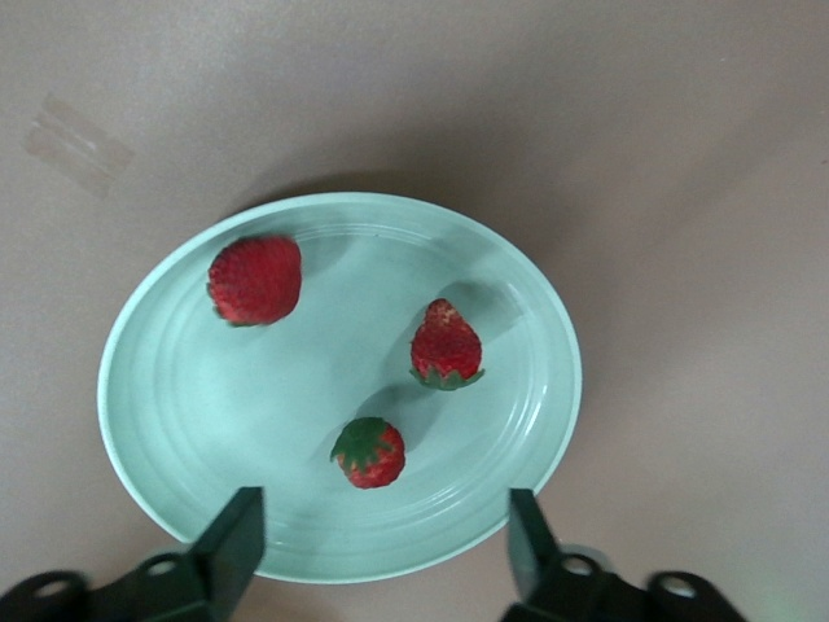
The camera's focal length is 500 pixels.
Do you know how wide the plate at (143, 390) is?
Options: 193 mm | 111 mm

193 mm

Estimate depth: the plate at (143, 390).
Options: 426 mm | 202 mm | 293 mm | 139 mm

202 mm

